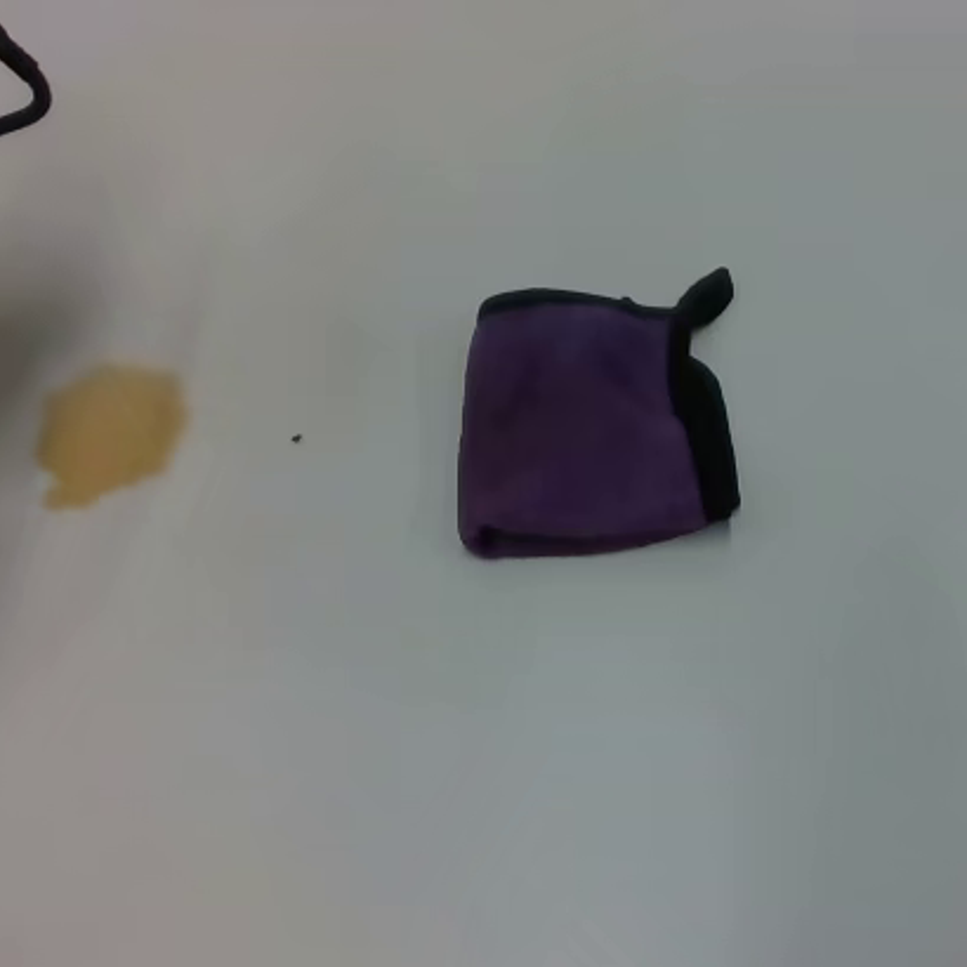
Of the two objects, the purple rag and the tea stain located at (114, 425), the one with the shorter real length is the tea stain.
Which way the purple rag moves to reach the tea stain, left or right in the image: left.
